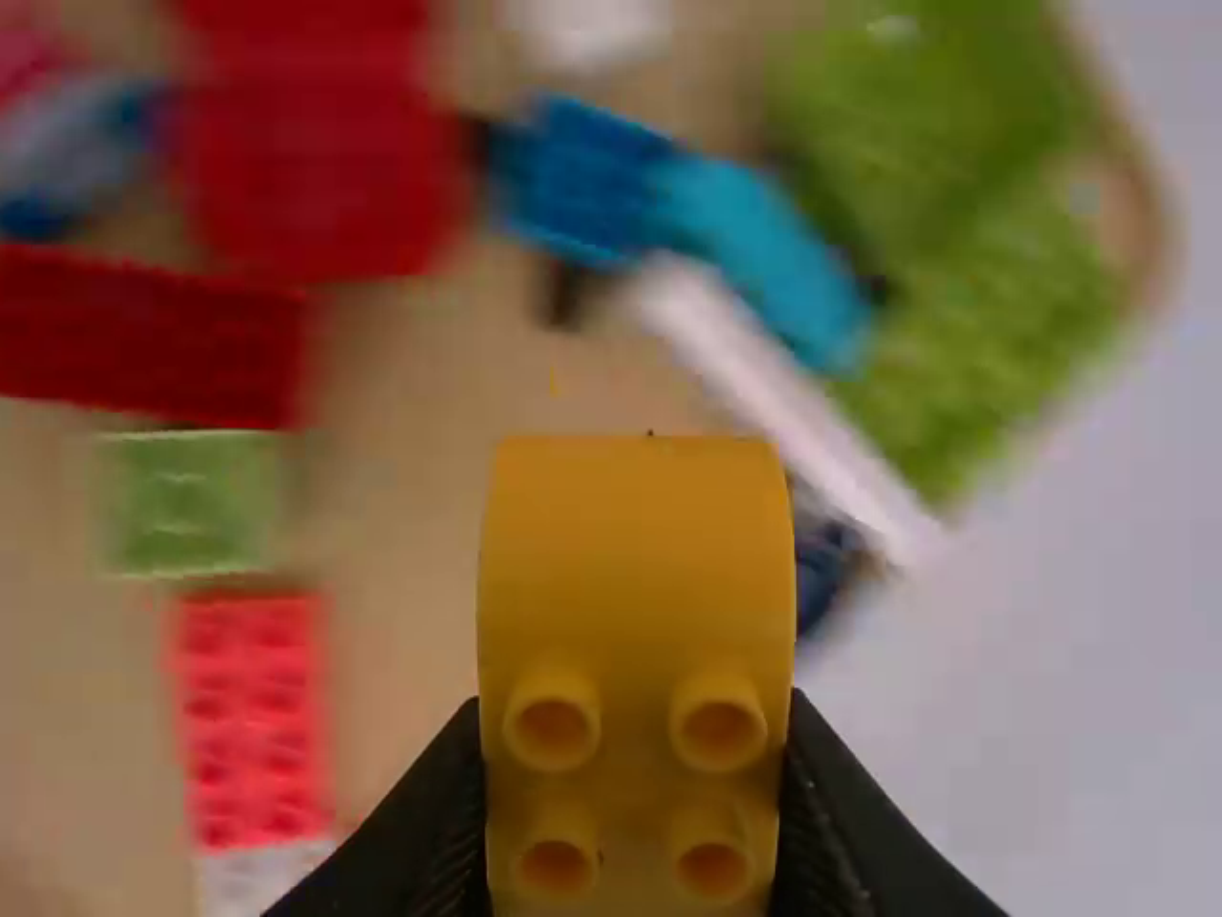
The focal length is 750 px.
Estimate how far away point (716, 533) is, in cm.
7.7
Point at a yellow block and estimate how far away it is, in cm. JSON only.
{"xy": [638, 554], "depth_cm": 7.6}
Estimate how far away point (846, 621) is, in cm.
23.5
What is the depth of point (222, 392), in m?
0.163
